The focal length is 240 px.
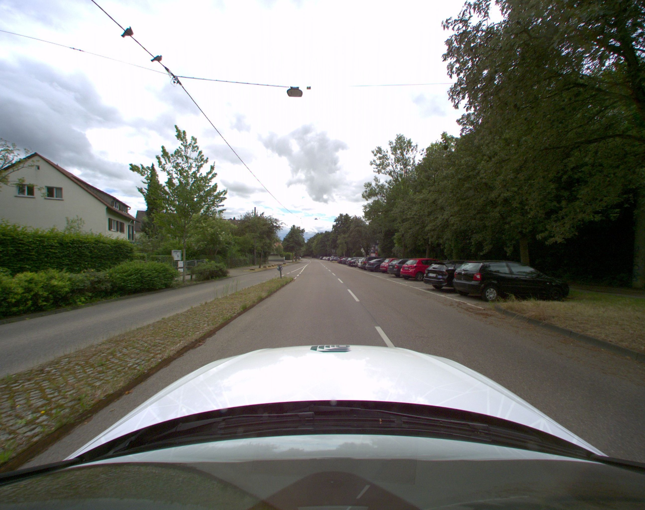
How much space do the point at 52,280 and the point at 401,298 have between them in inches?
428

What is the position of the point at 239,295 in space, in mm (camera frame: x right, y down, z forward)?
(-3246, 1542, 8977)

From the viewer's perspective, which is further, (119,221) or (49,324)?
(119,221)

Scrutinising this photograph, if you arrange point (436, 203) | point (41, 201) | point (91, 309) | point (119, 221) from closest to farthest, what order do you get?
1. point (91, 309)
2. point (436, 203)
3. point (41, 201)
4. point (119, 221)

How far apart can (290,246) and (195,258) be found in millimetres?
37876

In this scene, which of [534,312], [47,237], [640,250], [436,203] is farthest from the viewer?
[436,203]

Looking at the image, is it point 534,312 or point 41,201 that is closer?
point 534,312

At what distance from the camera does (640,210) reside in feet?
18.1

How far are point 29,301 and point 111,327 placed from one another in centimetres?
318

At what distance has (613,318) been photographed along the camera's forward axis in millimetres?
5006

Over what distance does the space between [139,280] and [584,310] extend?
14351mm

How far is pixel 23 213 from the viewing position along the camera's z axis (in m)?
24.2

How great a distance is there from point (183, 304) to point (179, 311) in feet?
3.84

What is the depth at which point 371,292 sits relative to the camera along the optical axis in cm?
1015

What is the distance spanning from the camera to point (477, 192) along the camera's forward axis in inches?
421

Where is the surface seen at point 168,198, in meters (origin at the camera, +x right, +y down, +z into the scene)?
(-8.75, -2.97, 13.28)

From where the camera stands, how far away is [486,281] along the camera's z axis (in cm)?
844

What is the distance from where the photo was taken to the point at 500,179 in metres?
6.35

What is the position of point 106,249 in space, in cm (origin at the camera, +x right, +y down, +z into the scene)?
(-1144, -21, 1254)

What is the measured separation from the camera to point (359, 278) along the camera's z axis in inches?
683

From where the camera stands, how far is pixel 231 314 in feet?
19.5

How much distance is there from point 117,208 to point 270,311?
37.7 m
